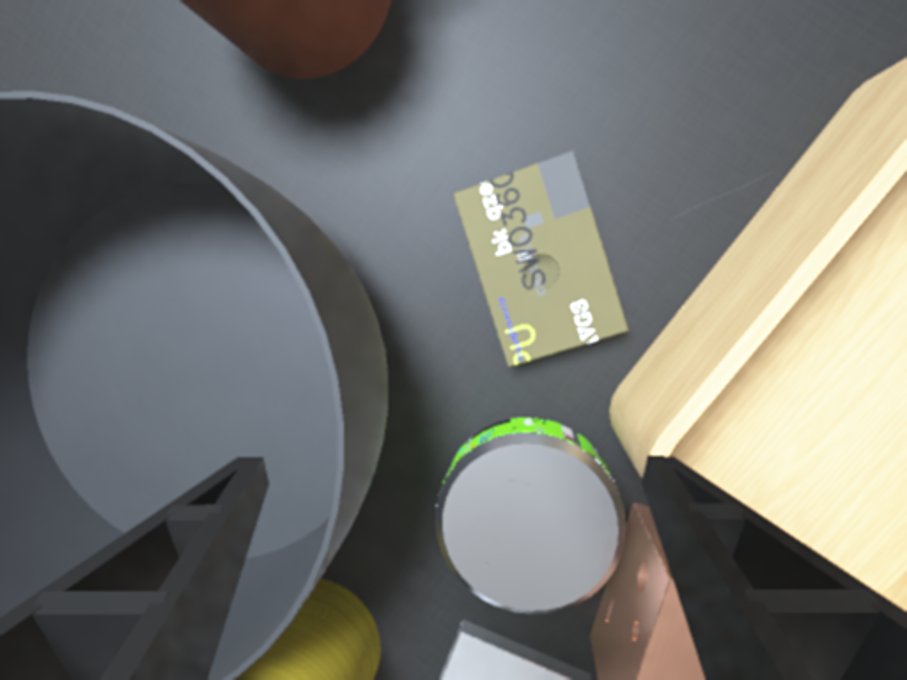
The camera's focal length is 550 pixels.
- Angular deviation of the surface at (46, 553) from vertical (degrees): 8
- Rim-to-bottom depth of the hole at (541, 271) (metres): 0.005
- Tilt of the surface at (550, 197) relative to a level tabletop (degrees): 0
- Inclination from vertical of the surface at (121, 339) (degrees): 90
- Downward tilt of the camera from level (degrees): 80
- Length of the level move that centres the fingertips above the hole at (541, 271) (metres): 0.042
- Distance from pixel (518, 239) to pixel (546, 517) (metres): 0.125
